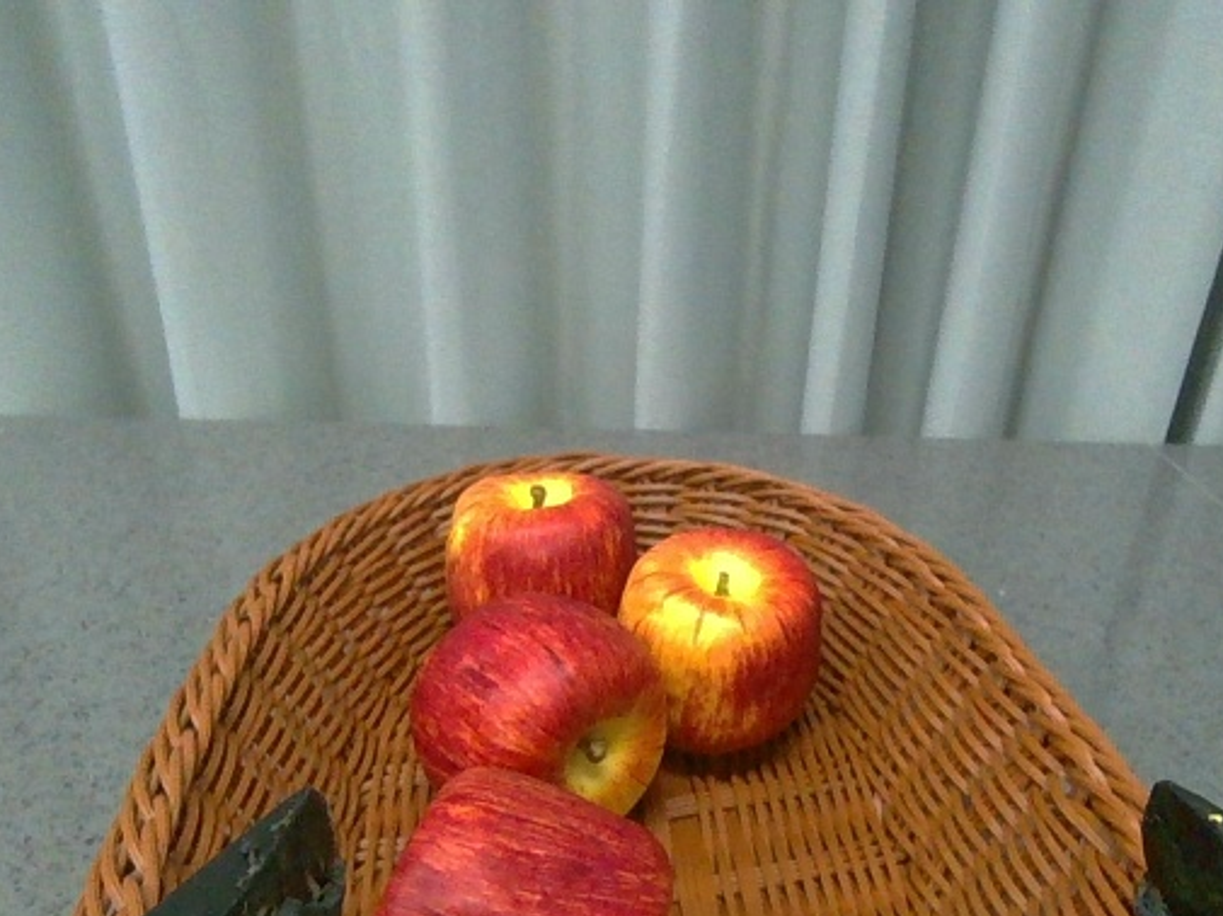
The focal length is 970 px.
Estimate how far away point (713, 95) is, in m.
0.540
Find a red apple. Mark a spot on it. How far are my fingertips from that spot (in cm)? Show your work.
Where the fingertips would meet: at (718, 800), depth ≈ 10.2 cm
Red apple: at (722, 604), depth ≈ 29.2 cm
Ahead = object depth - fingertip depth = 29.2 - 10.2 = 19.0 cm
Right of the fingertips ≈ 1.8 cm
Down from the fingertips ≈ -1.9 cm
Total distance = √(ahead² + right² + down²) = √(19.0² + 1.8² + (-1.9)²) = 19.2 cm
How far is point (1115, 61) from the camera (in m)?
0.547
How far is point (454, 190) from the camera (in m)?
0.557
